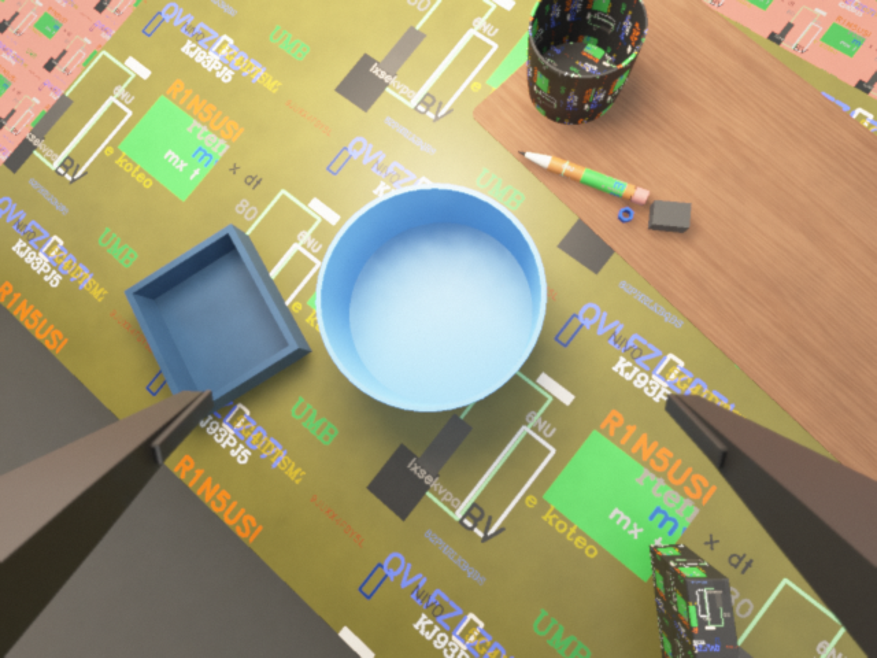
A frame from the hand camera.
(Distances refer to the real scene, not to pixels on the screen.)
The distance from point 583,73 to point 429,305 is 29.2 centimetres.
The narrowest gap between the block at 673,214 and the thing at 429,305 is 12.4 centimetres.
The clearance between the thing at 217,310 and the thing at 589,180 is 28.8 centimetres.
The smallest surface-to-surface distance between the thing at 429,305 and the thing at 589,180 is 8.3 centimetres.
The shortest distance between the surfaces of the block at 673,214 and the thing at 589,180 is 0.7 centimetres.
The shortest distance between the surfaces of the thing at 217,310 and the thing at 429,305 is 4.1 centimetres.
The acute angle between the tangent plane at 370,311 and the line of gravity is 90°.
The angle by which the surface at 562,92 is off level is 89°.
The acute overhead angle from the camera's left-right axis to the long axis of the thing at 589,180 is 25°.
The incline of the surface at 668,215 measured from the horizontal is 0°.
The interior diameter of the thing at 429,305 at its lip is 18.9 centimetres.
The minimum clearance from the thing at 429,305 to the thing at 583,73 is 13.0 centimetres.
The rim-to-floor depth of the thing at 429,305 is 8.0 centimetres.
